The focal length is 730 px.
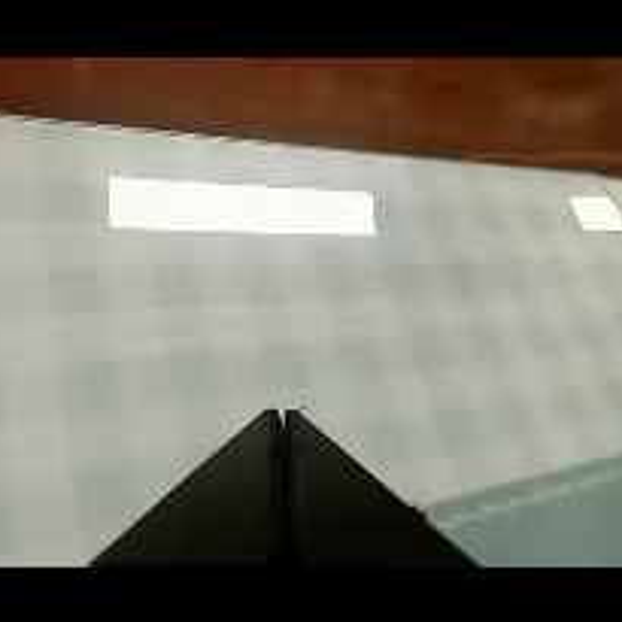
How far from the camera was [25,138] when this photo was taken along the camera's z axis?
0.559 meters

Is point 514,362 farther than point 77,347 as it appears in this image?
Yes

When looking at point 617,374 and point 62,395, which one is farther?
point 617,374

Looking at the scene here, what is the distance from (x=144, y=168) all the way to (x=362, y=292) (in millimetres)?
220

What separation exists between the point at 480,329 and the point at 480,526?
19.7 centimetres

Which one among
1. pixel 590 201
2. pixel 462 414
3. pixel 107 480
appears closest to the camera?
pixel 107 480

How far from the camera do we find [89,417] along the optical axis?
48.9 centimetres

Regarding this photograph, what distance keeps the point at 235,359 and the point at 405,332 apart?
178 mm

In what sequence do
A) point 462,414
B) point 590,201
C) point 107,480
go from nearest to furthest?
point 107,480, point 462,414, point 590,201

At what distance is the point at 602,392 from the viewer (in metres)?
0.758

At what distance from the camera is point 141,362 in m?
0.526

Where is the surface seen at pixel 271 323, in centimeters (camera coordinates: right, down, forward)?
(-3.2, 1.0, 59.8)

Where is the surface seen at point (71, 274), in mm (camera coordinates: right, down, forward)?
(-175, -27, 528)

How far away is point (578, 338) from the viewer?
0.783 meters

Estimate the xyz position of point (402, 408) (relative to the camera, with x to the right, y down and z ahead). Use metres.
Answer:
(0.078, 0.083, 0.625)

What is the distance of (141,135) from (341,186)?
0.200 m

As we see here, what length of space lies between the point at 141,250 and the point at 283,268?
0.417 feet

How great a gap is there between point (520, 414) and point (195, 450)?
32.7 cm

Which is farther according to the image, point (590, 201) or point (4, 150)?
point (590, 201)

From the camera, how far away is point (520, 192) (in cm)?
86.2

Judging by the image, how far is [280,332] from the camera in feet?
1.965

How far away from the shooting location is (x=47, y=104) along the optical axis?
23.26 inches

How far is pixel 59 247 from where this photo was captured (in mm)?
532
